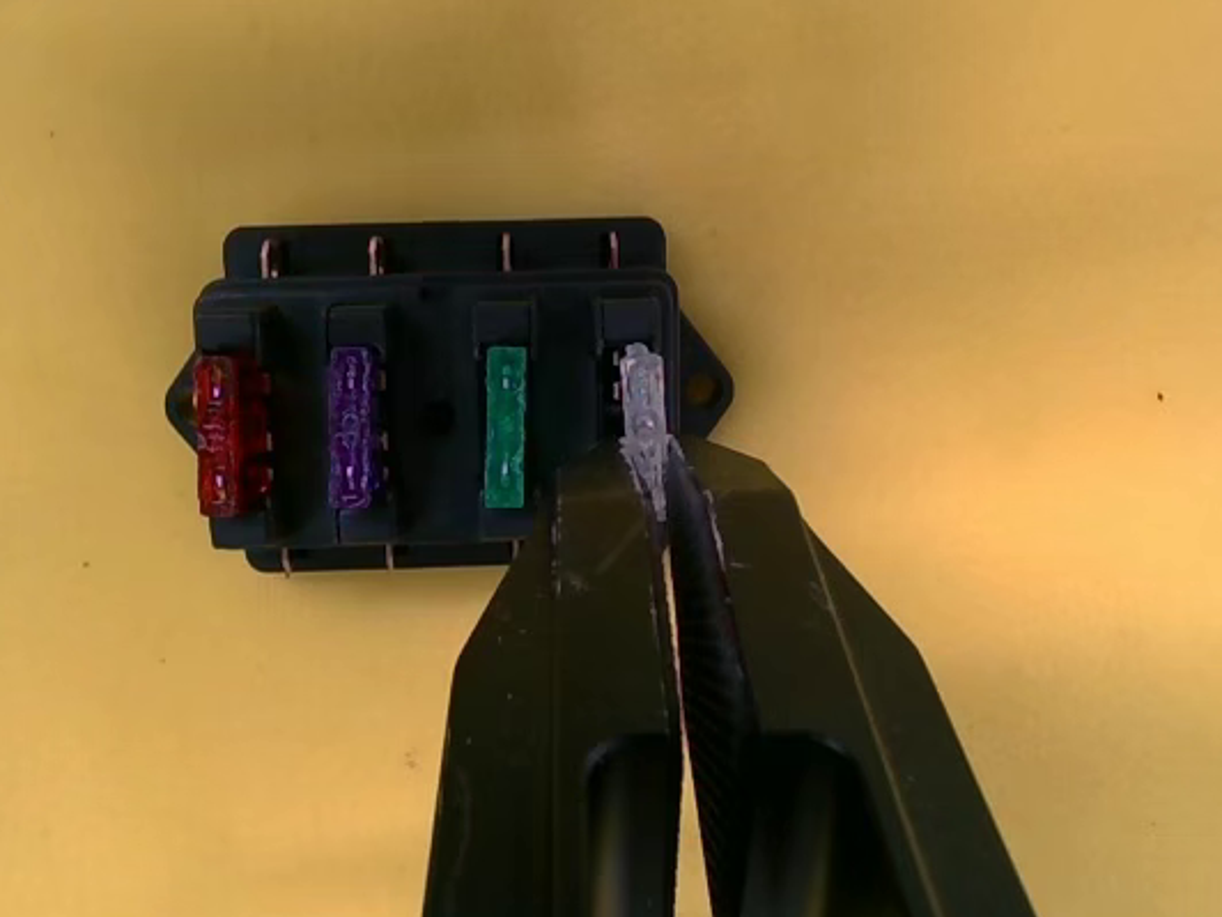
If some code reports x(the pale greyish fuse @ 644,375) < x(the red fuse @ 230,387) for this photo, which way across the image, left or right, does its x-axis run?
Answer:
Left
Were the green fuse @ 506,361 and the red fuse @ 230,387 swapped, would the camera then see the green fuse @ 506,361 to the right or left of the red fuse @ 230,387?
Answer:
Left
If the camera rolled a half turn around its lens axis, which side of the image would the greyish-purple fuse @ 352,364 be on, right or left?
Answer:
Right
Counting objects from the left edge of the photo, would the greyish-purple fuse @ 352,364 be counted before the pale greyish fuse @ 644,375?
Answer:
Yes
